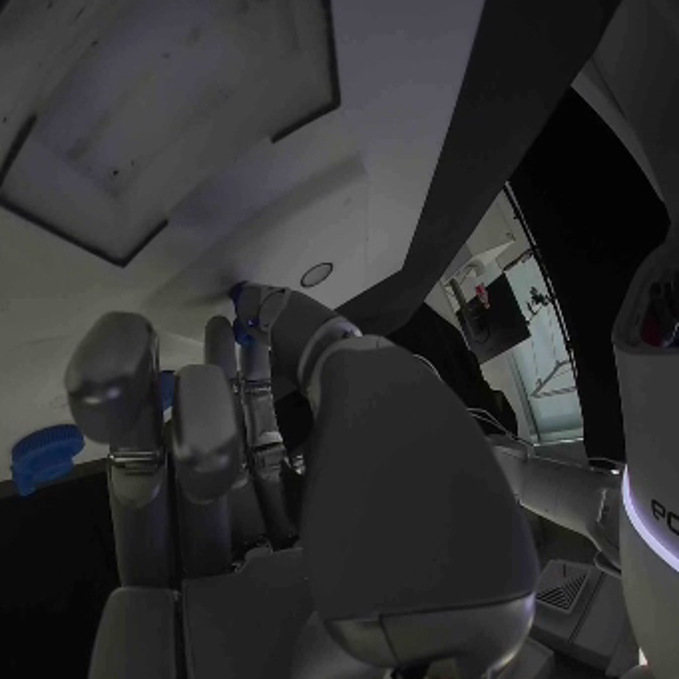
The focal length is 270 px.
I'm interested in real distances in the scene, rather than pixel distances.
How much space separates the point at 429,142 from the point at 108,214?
124 millimetres

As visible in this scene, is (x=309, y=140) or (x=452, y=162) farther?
(x=452, y=162)

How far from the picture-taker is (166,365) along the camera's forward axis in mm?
149

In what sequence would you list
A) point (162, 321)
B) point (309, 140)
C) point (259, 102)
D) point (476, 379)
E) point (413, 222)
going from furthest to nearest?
1. point (476, 379)
2. point (413, 222)
3. point (162, 321)
4. point (309, 140)
5. point (259, 102)

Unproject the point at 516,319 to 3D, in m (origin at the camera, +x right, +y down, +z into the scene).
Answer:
(1.061, -0.124, 1.434)

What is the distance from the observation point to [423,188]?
0.15 m

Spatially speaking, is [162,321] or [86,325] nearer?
[86,325]

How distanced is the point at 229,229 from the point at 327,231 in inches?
2.06

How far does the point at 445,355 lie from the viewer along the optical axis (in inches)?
52.91

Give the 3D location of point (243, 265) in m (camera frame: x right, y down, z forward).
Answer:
(-0.043, -0.028, 0.117)

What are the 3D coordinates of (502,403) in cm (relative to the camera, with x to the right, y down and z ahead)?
(91.4, 25.6, 133.2)

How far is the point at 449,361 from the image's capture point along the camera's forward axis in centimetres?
133.8

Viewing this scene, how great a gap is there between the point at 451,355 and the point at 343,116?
1.42m

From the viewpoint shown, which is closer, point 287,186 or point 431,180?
point 287,186

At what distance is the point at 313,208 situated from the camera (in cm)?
11.1

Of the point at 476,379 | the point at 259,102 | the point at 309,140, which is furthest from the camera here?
the point at 476,379

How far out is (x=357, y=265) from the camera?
19.2 centimetres

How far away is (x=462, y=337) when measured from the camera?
145.6 centimetres

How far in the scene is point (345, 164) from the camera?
98 mm

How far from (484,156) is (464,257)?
1395 mm

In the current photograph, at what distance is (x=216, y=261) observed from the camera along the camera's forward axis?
0.10 m

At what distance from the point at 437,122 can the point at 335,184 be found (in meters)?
0.05

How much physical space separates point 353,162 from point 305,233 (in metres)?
0.04
